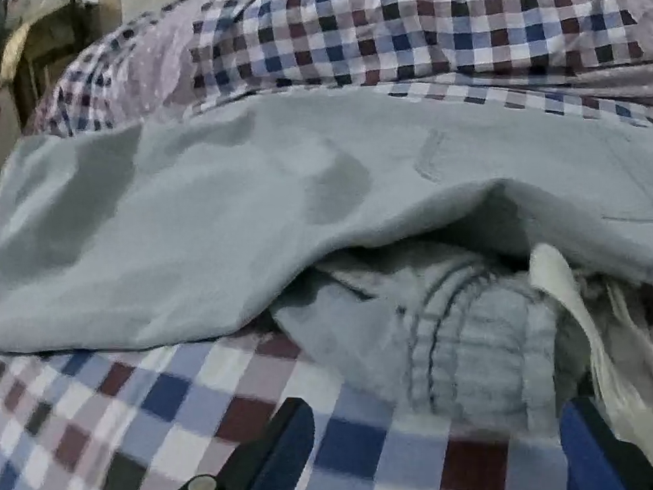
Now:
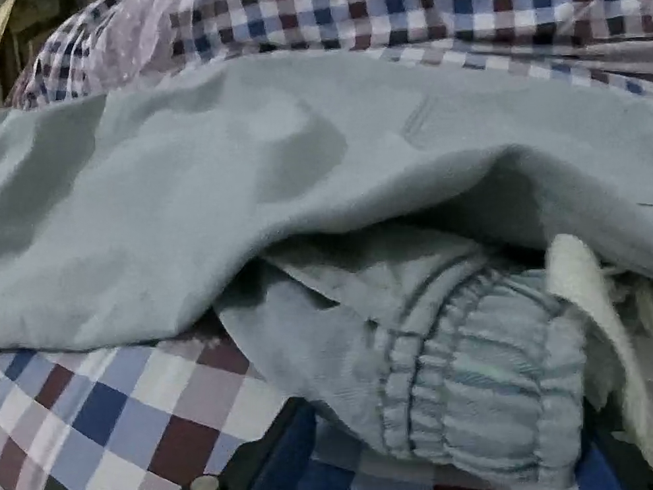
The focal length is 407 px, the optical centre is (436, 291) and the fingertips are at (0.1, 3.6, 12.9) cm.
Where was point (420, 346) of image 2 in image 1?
[437, 324]
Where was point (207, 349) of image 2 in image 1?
[262, 343]
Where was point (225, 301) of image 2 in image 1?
[280, 303]
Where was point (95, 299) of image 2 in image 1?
[154, 305]
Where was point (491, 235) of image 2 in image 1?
[490, 246]
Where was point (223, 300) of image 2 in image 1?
[278, 303]
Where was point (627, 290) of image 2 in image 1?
[600, 288]
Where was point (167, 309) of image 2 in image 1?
[227, 311]
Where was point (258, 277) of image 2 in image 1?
[309, 283]
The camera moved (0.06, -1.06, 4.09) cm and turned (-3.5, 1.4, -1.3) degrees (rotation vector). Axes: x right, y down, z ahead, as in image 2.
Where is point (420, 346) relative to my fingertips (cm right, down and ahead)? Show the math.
Match in image 1: (437, 324)
Lens distortion: small
Corrected for the turn = (437, 324) rotated by (3.5, -1.4, 1.3) degrees = (427, 299)
Shift in y = 299 - 346 = -47 px
Pixels from centre = 299 - 291 = 8 px
Depth = (focal length * move down - pixels from centre * move ahead) / shift = (407 * (-1.06) - 8 * 4.09) / (-47) = (-431.42 - 32.72) / (-47) = -464.14 / (-47) = 9.9 cm
Right of the camera = (x - centre x) * depth / focal length = (420 - 436) * 9.9 / 407 = -0.4 cm
Down from the camera = (y - centre y) * depth / focal length = (346 - 291) * 9.9 / 407 = 1.3 cm
Offset = (right, down, depth) - fingertips = (-0.4, 1.3, 9.9) - (0.1, 3.6, 12.9) = (-0.5, -2.3, -3.0) cm
Between the fingers? no
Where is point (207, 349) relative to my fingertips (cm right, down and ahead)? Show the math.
Match in image 1: (262, 343)
Lens distortion: too large to triangulate
Depth by eye ~ 13.8 cm
Right of the camera ~ -8.8 cm
Down from the camera ~ 2.3 cm
Offset = (right, down, depth) - fingertips = (-8.8, 2.3, 13.8) - (0.1, 3.6, 12.9) = (-8.9, -1.3, 0.9) cm
Between the fingers? no
